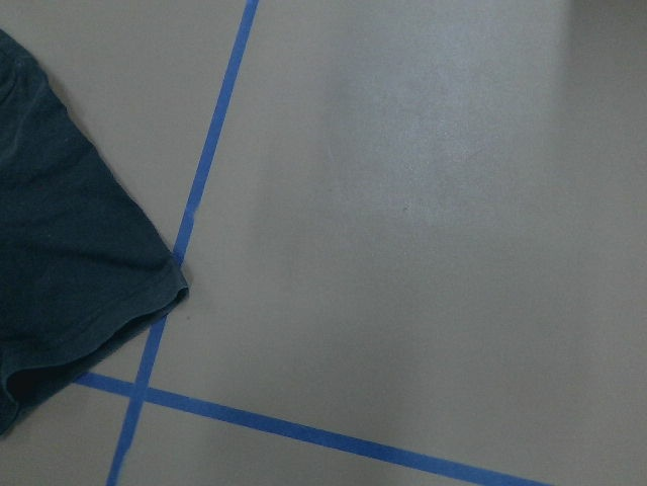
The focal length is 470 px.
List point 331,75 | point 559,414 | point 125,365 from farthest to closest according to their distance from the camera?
point 331,75
point 125,365
point 559,414

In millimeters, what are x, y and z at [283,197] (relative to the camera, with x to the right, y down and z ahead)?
(-31, -33, 349)

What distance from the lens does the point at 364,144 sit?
35.3 centimetres

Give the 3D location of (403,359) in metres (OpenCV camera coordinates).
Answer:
(0.054, 0.080, 0.318)

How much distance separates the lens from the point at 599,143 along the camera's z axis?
0.34 metres

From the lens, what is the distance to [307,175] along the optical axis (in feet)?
1.15

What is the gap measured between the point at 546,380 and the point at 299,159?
0.23 metres

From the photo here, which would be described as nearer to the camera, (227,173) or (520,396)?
(520,396)

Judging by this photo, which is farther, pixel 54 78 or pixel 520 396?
pixel 54 78

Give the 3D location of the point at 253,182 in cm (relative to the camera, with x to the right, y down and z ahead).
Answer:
(-5.4, -4.4, 35.4)

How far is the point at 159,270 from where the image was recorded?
1.118 feet

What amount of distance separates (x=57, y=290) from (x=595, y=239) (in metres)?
0.39

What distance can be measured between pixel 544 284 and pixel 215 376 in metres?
0.24

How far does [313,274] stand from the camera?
0.34m

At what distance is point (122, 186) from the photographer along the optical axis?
1.196ft

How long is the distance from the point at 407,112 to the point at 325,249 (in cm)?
12.2

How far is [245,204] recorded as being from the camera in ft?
1.15

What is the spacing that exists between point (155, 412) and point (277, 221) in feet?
0.52

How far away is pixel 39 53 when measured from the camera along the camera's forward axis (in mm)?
397

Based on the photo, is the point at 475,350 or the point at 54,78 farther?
the point at 54,78

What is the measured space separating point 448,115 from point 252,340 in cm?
21.9

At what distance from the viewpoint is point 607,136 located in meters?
0.34

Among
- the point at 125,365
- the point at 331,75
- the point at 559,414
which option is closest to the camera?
the point at 559,414
